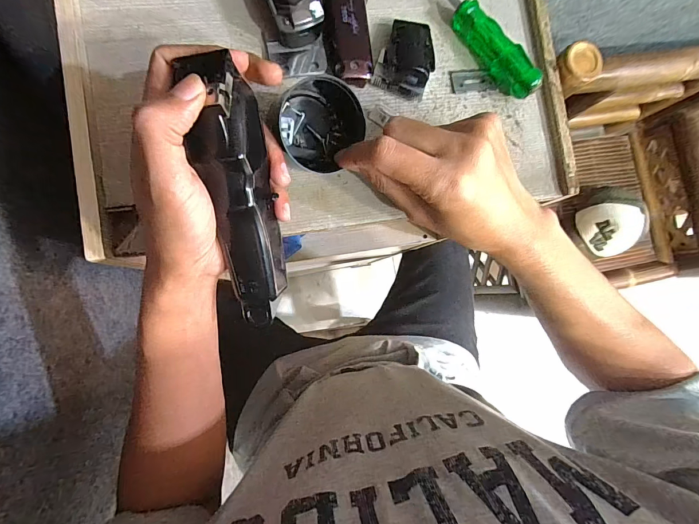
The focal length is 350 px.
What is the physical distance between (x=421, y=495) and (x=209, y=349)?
0.190 meters

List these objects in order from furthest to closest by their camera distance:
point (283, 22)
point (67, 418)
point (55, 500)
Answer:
point (67, 418)
point (55, 500)
point (283, 22)

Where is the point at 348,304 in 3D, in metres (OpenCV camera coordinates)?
(-0.005, 0.141, 1.167)

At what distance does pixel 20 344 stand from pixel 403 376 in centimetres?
38.7

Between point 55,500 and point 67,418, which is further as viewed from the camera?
point 67,418

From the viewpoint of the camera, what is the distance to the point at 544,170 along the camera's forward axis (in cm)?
31.7

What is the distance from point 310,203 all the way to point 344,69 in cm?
10.9

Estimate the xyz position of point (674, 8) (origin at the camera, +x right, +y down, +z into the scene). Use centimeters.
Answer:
(54.9, -42.8, 61.5)

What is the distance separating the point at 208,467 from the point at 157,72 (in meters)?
0.309

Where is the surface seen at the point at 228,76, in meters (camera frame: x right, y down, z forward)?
(-0.066, -0.101, 0.193)

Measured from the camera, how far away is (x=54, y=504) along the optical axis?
324 millimetres

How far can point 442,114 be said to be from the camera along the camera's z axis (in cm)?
30.8

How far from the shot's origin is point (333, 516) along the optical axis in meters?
0.231

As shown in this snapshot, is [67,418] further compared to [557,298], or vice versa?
[67,418]

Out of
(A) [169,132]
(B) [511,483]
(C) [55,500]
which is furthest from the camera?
(C) [55,500]

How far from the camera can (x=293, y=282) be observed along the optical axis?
115.5cm

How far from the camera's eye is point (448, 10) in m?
0.311

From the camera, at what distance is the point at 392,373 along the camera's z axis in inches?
17.18

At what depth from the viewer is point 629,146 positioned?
3.138 feet

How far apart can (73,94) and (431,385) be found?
0.408 m

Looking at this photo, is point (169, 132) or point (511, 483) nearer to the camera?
point (169, 132)

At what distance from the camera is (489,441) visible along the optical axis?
0.909 ft

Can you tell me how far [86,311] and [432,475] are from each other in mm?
426
